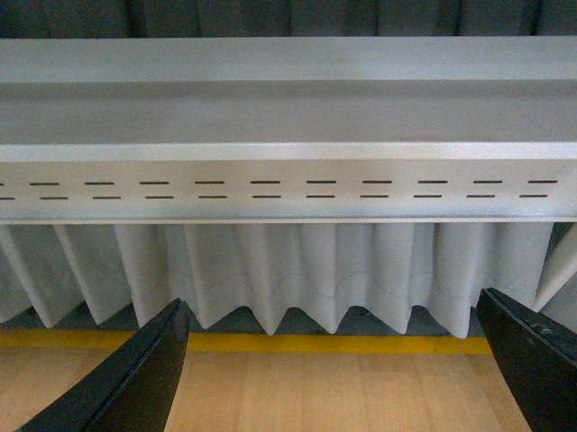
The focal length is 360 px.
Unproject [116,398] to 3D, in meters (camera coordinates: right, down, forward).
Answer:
(-0.032, 0.033, 0.067)

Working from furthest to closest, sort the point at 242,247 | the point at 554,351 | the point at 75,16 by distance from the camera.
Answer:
the point at 242,247 → the point at 75,16 → the point at 554,351

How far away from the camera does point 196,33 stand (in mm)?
563

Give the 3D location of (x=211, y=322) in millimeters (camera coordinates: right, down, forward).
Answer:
(-170, 226, 789)

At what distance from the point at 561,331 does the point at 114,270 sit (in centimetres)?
84.8

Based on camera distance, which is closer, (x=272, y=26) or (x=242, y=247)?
(x=272, y=26)

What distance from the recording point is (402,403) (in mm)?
677

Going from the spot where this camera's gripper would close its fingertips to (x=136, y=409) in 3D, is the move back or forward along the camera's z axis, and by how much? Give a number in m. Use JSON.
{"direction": "back", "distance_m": 0.027}

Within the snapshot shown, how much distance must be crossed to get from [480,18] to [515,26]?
5.7 centimetres

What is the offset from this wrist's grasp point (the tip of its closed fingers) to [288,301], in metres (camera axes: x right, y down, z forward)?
(-0.008, 0.151, 0.671)

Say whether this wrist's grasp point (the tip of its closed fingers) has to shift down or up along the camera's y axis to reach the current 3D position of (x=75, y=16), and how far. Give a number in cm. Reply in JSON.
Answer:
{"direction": "up", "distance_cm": 32.8}

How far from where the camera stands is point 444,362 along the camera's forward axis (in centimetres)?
74.3

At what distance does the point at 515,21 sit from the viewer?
525 millimetres

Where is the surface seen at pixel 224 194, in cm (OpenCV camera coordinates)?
(-9.3, -3.7, 52.4)

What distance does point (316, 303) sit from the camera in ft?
2.441

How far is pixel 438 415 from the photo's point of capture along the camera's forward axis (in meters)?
0.657

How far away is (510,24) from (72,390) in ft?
2.205

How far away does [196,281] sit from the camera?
757mm

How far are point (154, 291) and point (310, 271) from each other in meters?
0.330

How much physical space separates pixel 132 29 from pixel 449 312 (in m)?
0.773

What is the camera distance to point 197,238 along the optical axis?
28.50 inches

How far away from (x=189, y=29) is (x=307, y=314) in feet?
1.927

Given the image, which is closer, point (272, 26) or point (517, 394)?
point (517, 394)

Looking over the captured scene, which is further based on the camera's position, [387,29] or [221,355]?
[221,355]

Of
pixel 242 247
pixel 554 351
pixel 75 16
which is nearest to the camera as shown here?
pixel 554 351

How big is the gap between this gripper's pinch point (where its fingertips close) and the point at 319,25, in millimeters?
551

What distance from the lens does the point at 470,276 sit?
68.3 cm
